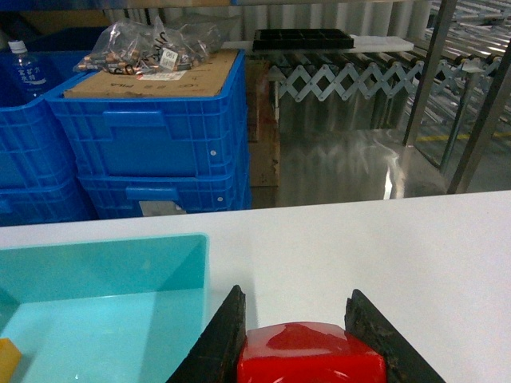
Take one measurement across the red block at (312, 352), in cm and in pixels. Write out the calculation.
True size ≈ 2.9 cm
Edges: (243, 352), (375, 352)
Size in pixels = 375 − 243 = 132 px
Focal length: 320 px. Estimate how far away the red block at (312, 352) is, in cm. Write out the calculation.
Distance from the camera = focal length × true size / size in pixels = 320 × 2.9 / 132 = 7.0 cm
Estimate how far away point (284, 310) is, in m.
0.431
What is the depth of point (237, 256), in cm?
51.4
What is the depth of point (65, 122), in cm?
57.2
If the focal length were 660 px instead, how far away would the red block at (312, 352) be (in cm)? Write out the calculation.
Distance from the camera = focal length × true size / size in pixels = 660 × 2.9 / 132 = 14.5 cm
